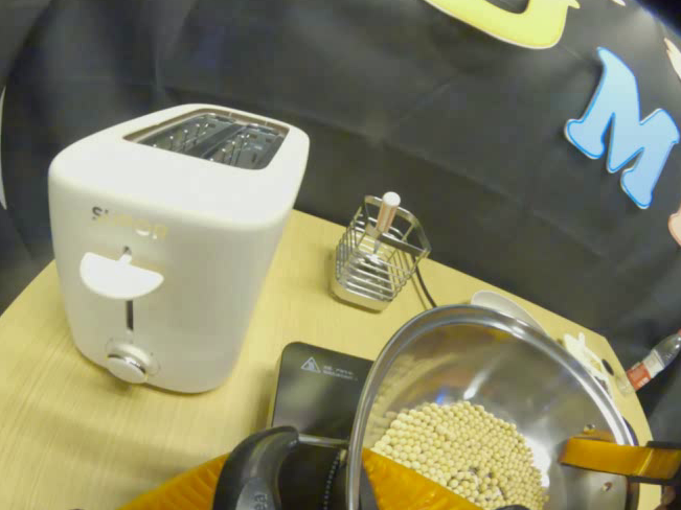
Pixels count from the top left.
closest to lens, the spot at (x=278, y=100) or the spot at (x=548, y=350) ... the spot at (x=548, y=350)
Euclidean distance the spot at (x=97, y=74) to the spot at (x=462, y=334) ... 63.0 centimetres
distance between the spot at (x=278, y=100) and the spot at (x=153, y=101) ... 19.7 centimetres
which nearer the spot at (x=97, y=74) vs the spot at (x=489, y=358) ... the spot at (x=489, y=358)
